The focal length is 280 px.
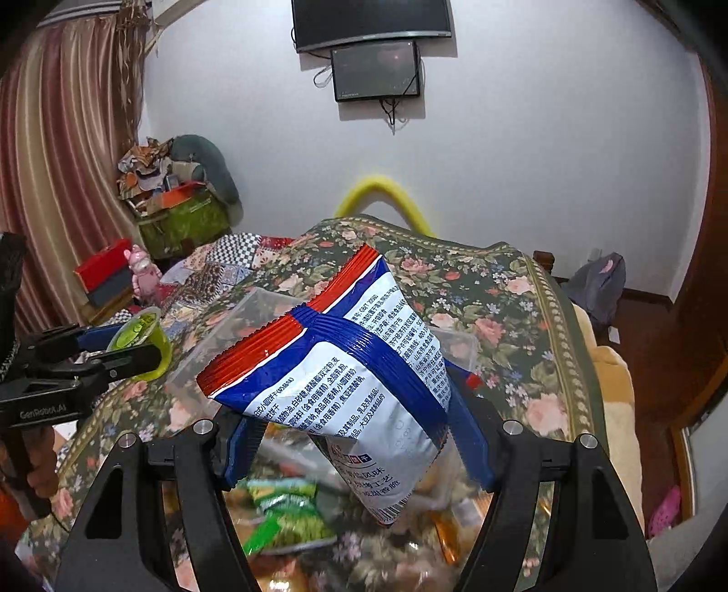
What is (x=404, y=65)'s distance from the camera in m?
0.87

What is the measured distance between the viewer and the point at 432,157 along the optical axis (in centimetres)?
116.6

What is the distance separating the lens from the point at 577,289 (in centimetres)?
103.3

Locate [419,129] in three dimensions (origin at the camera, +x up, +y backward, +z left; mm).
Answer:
(795, -1100, -296)

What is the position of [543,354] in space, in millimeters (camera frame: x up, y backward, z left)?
(-69, -308, -248)

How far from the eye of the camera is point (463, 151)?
110.0 cm

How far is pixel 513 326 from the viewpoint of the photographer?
0.37 metres

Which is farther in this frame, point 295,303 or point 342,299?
point 295,303

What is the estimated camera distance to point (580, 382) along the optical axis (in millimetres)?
251

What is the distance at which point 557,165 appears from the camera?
0.96 m

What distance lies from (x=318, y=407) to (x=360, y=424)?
0.01 metres

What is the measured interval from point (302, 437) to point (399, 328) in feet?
0.66

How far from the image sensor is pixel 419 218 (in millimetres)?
1358

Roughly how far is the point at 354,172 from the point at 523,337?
4.014 feet

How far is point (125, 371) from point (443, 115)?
1373 mm

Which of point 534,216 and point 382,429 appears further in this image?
point 534,216

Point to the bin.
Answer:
(226, 342)

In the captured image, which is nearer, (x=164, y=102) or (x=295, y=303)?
(x=295, y=303)
